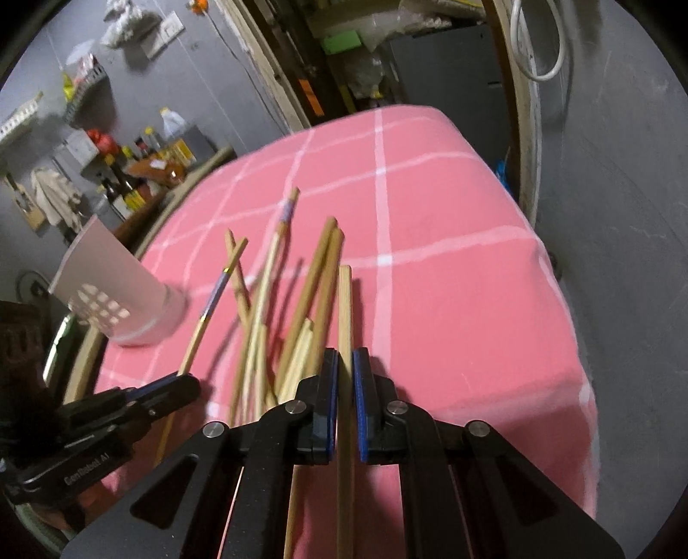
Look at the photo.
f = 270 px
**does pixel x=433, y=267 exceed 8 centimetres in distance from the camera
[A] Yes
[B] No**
[A] Yes

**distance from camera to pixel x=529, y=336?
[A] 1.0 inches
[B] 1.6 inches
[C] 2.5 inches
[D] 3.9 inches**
[D] 3.9 inches

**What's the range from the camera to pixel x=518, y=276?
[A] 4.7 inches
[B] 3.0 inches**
[A] 4.7 inches

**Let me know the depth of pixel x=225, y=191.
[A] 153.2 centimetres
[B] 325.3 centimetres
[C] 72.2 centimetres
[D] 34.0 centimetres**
[D] 34.0 centimetres

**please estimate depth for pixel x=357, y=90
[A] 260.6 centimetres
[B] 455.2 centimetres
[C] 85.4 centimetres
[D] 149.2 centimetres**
[D] 149.2 centimetres

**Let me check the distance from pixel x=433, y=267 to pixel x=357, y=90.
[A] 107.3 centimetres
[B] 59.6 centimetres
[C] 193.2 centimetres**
[C] 193.2 centimetres

